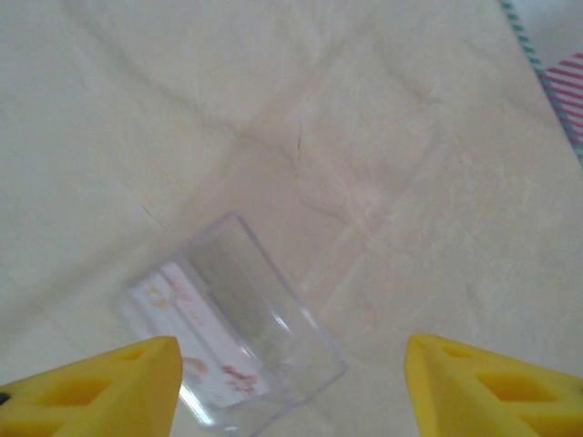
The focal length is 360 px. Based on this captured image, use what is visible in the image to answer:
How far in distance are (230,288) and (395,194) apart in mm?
145

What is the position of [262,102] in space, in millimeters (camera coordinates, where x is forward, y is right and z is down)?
(255, -17, -84)

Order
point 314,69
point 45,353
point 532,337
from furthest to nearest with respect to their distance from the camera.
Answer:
1. point 532,337
2. point 314,69
3. point 45,353

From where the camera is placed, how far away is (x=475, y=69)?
0.318 metres

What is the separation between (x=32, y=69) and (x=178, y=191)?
0.112 meters

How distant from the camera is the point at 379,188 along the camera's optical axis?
0.276 meters

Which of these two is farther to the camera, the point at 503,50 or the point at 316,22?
the point at 503,50

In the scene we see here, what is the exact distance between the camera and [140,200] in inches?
8.82

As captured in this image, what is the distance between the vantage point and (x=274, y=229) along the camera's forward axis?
9.74 inches

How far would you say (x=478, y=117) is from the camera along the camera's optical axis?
1.027 feet

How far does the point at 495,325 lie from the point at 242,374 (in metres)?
0.215

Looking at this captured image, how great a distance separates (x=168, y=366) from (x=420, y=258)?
0.235 metres

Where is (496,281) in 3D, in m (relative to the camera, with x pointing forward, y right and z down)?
(0.299, 0.177, 0.052)

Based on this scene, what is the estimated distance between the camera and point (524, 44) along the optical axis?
1.116 ft

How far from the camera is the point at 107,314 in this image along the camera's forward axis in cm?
21.1

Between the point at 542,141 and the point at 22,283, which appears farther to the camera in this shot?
the point at 542,141

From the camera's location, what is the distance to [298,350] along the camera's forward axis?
0.243 metres

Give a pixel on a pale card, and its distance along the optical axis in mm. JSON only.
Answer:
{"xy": [196, 341], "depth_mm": 205}
